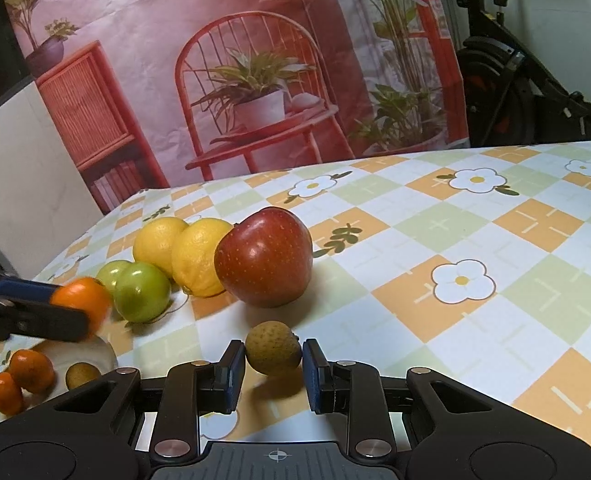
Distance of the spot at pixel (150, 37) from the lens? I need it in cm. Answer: Estimated at 70.6 centimeters.
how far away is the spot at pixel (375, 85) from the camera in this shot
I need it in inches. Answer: I'd estimate 37.3 inches.
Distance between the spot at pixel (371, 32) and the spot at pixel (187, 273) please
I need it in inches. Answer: approx 38.0 inches
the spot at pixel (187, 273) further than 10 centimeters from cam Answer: Yes.
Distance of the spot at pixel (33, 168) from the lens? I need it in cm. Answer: Its depth is about 95.9 centimeters.
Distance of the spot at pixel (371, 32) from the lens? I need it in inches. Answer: That's 34.4 inches.
